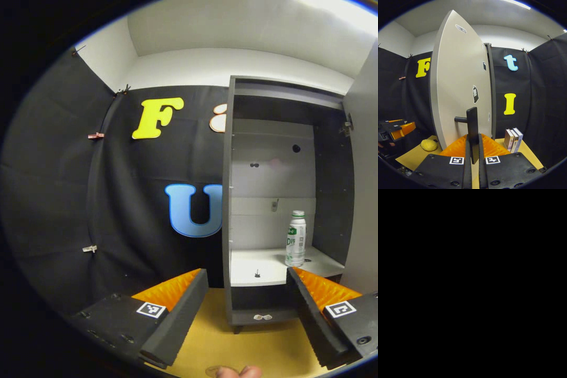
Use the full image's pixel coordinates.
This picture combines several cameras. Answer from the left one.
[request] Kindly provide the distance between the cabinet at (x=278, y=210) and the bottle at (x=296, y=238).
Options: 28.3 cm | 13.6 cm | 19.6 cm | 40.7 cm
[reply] 19.6 cm
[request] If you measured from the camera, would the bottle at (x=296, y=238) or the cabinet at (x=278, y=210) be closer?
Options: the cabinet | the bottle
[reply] the bottle
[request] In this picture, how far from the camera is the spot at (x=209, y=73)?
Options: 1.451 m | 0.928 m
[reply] 0.928 m
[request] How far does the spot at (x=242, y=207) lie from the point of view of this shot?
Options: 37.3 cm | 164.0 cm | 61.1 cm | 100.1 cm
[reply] 61.1 cm
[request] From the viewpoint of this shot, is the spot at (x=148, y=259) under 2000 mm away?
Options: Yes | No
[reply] Yes
